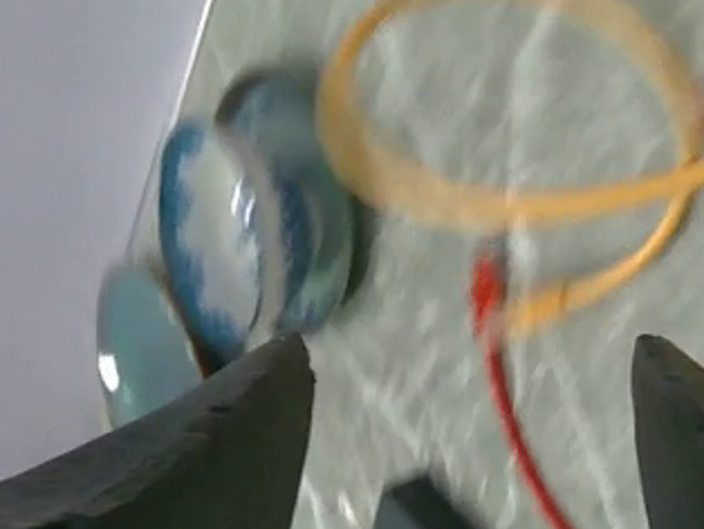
The camera sees the spot at (187,355) at a depth of 64.3 cm.
Relative to the camera, the spot at (75,496) sits at a depth of 8.7 cm.
The spot at (436,370) lies at roughly 42.7 cm from the camera.
The direct distance between the spot at (39,514) and the spot at (608,265) works out to 27.3 cm.
The spot at (682,337) and the spot at (12,418) sit about 75.4 cm from each other.
The distance from the camera to the spot at (39,514) comes out to 8.2 cm.
The spot at (682,337) sits 30.0 cm from the camera.
